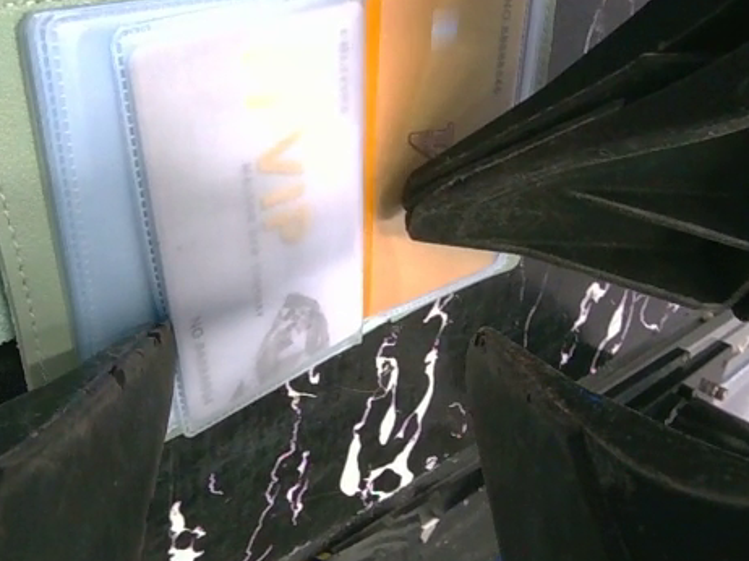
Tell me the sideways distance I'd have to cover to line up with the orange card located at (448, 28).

right 3.2 centimetres

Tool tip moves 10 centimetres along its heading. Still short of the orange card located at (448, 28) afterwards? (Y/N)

N

